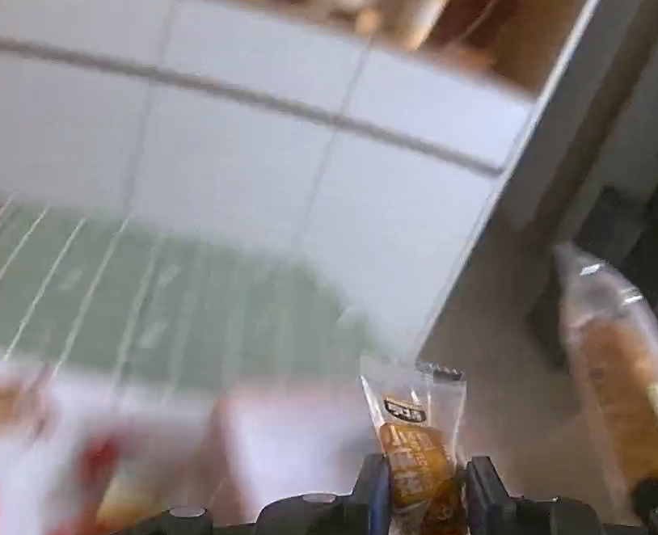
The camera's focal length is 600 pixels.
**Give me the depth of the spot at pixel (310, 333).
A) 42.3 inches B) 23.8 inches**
B)

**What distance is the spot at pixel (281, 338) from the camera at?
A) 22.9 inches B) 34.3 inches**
A)

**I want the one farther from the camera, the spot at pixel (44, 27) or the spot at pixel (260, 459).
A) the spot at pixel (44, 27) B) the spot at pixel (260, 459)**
A)

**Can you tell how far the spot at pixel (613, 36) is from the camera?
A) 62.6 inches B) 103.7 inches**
B)

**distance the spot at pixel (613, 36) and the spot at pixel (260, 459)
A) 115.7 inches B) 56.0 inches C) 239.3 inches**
A)

